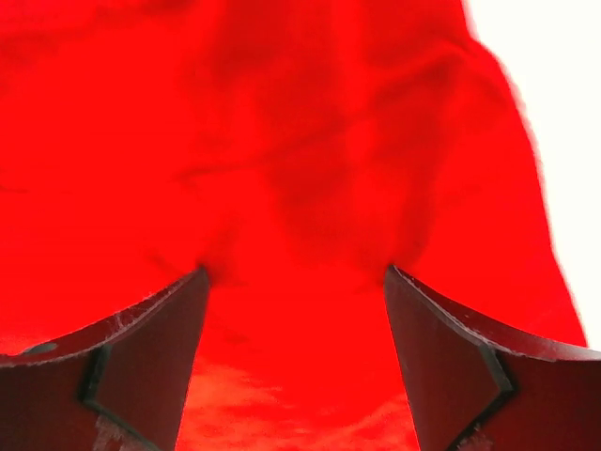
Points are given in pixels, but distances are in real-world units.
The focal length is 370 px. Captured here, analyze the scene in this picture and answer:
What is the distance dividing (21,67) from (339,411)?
198mm

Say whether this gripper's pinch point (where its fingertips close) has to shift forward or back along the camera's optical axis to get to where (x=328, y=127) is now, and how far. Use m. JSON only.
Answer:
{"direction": "back", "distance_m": 0.024}

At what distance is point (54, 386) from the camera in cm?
5.7

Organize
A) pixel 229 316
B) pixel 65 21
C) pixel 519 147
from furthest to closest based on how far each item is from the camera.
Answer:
1. pixel 229 316
2. pixel 519 147
3. pixel 65 21

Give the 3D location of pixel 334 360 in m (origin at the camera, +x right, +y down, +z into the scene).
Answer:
(0.017, 0.063, 0.173)

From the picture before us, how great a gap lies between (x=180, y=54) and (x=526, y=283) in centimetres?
16.1

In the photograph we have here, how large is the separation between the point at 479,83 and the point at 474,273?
7.6 cm

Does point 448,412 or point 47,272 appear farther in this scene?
point 47,272

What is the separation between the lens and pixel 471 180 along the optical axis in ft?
0.442

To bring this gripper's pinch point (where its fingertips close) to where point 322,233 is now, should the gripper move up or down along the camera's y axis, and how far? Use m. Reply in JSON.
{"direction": "up", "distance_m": 0.018}

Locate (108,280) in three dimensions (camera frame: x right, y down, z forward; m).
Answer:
(-0.078, 0.022, 0.149)

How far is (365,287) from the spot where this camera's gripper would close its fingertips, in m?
0.031

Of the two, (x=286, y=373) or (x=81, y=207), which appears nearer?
(x=81, y=207)

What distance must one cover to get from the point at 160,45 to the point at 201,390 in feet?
0.490

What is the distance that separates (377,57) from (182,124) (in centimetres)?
6.8

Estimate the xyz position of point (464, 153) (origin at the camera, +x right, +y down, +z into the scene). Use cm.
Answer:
(5.9, -2.6, 13.0)

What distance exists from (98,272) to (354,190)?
108 millimetres

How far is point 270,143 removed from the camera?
12.6 cm

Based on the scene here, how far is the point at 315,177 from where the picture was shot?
0.132 meters

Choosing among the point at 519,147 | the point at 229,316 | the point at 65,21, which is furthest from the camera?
the point at 229,316

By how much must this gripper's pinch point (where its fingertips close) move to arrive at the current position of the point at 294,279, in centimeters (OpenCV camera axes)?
(0.0, 0.1, 0.0)

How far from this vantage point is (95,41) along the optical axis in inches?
4.46

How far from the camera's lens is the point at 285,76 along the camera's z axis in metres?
0.118

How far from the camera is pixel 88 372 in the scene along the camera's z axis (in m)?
0.067

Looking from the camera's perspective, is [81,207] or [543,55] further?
[81,207]

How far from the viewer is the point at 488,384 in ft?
0.223

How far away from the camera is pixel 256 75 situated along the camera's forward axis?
0.386 feet
